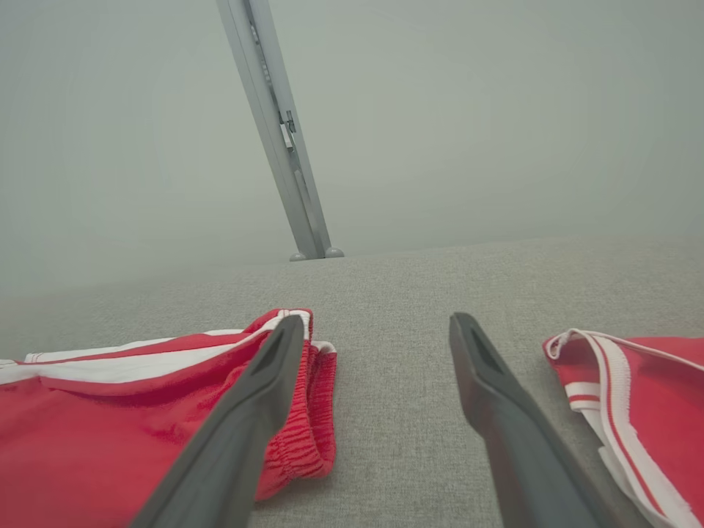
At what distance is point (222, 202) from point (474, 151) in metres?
0.485

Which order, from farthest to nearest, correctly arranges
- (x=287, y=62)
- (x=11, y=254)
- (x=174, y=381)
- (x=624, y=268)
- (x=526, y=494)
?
(x=11, y=254), (x=287, y=62), (x=624, y=268), (x=174, y=381), (x=526, y=494)

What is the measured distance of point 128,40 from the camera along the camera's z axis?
63.0 centimetres

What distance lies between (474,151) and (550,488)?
62.0 centimetres

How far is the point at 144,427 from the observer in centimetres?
22.8

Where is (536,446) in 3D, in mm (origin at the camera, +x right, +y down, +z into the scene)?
(34, 34, 62)

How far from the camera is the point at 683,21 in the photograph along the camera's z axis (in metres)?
0.461

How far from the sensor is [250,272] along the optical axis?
1.466 feet

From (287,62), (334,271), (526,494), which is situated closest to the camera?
(526,494)

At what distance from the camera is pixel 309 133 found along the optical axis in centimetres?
65.9

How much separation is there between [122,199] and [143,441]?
709 mm

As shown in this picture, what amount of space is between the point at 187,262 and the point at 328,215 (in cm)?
35.1

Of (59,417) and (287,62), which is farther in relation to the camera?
(287,62)

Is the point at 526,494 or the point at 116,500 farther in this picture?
the point at 116,500

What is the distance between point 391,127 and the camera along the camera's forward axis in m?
0.621

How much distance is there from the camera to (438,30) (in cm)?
54.1

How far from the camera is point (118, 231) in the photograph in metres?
0.831

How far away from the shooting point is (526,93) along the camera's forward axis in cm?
55.0

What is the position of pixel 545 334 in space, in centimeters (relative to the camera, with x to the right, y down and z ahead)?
(14.0, 5.1, 25.1)

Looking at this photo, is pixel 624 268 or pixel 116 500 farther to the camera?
pixel 624 268

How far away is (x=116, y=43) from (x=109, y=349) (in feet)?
1.940

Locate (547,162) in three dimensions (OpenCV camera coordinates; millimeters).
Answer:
(321, -167, 588)

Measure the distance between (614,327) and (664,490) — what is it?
0.469 ft
